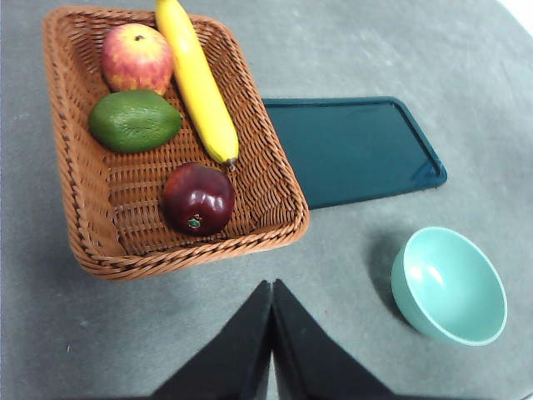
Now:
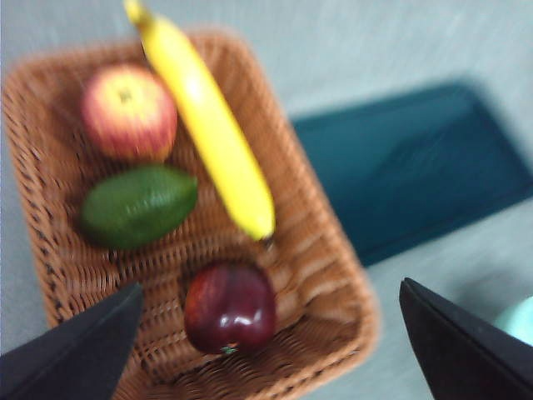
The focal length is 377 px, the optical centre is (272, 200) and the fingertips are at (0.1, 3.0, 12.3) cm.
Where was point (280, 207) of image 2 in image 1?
[243, 148]
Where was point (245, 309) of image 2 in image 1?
[211, 190]
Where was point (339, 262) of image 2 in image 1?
[284, 179]
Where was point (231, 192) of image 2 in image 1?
[206, 124]
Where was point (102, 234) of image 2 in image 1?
[105, 129]
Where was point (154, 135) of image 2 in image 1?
[155, 71]
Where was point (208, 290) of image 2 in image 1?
[185, 171]
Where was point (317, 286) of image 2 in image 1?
[267, 202]
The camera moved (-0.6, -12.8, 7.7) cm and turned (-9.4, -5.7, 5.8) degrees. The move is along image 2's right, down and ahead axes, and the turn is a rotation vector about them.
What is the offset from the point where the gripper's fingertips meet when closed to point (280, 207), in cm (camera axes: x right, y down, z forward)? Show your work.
In image 1: (243, 148)
Lens distortion: small
Corrected for the turn = (243, 148) rotated by (9.4, 5.7, -5.8) degrees = (272, 85)
Parallax in y = 85 − 207 = -122 px
Pixels from centre = 85 − 200 = -115 px
Depth = (focal length × move down − pixels from centre × move ahead) ÷ parallax = (377 × (-12.8) − (-115) × 7.7) ÷ (-122) = (-4825.6 − (-885.5)) ÷ (-122) = -3940.1 ÷ (-122) = 32.3 cm
Right of the camera = (x − centre x) × depth ÷ focal length = (280 − 272) × 32.3 ÷ 377 = 0.7 cm
Down from the camera = (y − centre y) × depth ÷ focal length = (207 − 200) × 32.3 ÷ 377 = 0.6 cm
From the fingertips = (right, down, depth) − fingertips = (0.7, 0.6, 32.3) − (0.1, 3.0, 12.3) = (0.6, -2.4, 20.0) cm
Is that point where the fingertips would close? no
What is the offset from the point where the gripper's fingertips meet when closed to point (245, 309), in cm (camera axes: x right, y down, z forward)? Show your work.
In image 1: (211, 190)
Lens distortion: small
Corrected for the turn = (211, 190) rotated by (9.4, 5.7, -5.8) degrees = (244, 132)
Parallax in y = 132 − 309 = -177 px
Pixels from centre = 132 − 200 = -68 px
Depth = (focal length × move down − pixels from centre × move ahead) ÷ parallax = (377 × (-12.8) − (-68) × 7.7) ÷ (-177) = (-4825.6 − (-523.6)) ÷ (-177) = -4302 ÷ (-177) = 24.3 cm
Right of the camera = (x − centre x) × depth ÷ focal length = (245 − 272) × 24.3 ÷ 377 = -1.7 cm
Down from the camera = (y − centre y) × depth ÷ focal length = (309 − 200) × 24.3 ÷ 377 = 7.0 cm
From the fingertips = (right, down, depth) − fingertips = (-1.7, 7.0, 24.3) − (0.1, 3.0, 12.3) = (-1.8, 4.0, 12.0) cm
Is that point where the fingertips would close? no
